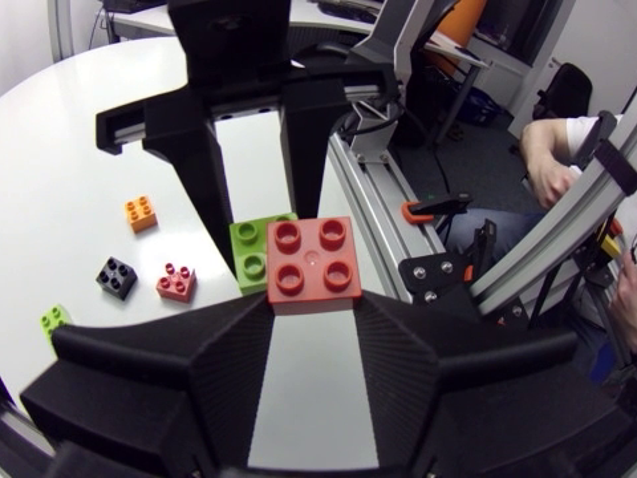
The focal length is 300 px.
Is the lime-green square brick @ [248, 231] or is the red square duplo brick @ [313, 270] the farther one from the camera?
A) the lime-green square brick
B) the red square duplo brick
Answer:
A
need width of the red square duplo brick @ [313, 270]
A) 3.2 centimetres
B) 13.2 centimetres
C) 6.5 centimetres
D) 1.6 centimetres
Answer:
A
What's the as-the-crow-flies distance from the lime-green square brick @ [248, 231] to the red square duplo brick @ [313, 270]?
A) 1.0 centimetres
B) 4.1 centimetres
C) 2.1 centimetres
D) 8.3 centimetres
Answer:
B
